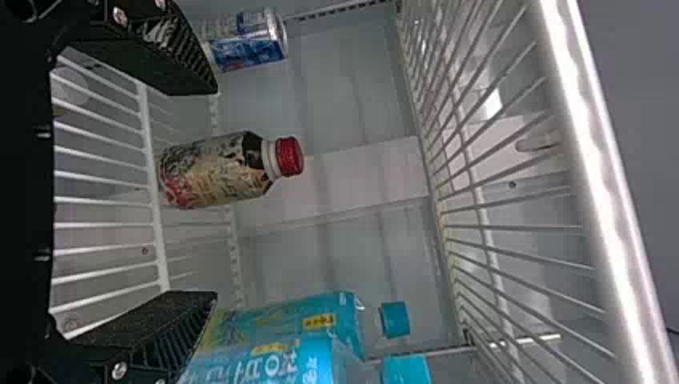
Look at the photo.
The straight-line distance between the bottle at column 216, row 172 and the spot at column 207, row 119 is 20.3 centimetres.
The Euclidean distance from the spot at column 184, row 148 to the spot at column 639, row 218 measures 47.3 centimetres.
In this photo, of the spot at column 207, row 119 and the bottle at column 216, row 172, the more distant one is the spot at column 207, row 119.
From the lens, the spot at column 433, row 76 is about 35.0 centimetres away.
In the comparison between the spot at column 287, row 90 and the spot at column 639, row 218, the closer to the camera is the spot at column 639, row 218.
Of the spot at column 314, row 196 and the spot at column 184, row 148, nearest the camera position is the spot at column 184, row 148.
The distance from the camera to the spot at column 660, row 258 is 35.5 centimetres.
